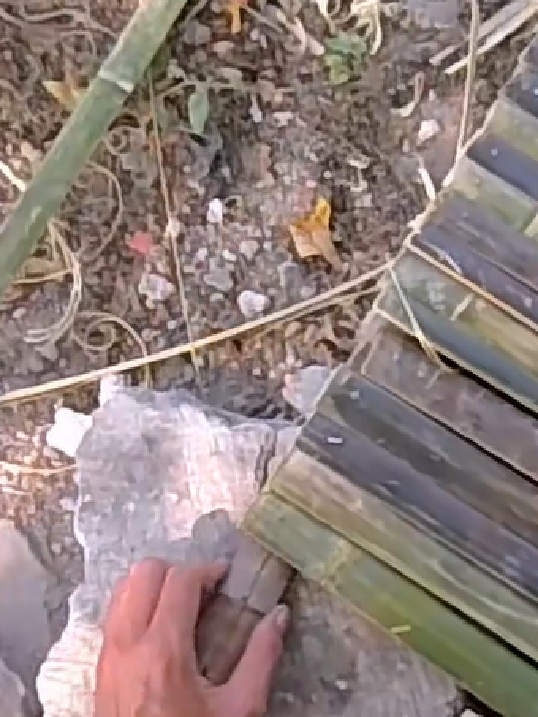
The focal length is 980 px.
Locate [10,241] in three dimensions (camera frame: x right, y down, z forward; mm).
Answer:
(-170, -78, 657)

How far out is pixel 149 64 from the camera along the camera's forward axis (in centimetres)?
71.3

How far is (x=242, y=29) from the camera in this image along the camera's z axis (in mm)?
733

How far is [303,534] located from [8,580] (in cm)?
20.9

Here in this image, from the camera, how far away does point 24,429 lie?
0.687 metres

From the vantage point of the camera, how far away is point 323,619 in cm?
58.6

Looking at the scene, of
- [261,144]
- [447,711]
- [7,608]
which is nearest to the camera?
[447,711]

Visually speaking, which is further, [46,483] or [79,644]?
[46,483]

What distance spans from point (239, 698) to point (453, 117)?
16.93 inches

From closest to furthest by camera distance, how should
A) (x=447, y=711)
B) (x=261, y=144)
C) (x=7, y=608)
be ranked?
(x=447, y=711), (x=7, y=608), (x=261, y=144)

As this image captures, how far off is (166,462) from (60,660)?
0.132 metres

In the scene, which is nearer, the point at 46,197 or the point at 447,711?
the point at 447,711

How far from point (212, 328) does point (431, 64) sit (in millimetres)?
253

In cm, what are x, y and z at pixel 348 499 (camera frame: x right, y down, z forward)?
(4.8, 8.4, 58.3)

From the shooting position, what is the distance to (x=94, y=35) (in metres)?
0.730

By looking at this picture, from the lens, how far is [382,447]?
1.947ft

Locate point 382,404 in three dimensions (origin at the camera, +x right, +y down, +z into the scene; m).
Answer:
(0.069, 0.028, 0.598)

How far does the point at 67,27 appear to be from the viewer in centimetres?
72.4

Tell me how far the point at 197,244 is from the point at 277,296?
7.0 cm

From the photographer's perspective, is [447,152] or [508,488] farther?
[447,152]

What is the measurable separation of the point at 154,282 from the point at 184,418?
12.4cm

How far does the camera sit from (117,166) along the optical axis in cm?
72.3

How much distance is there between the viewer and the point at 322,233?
2.299ft
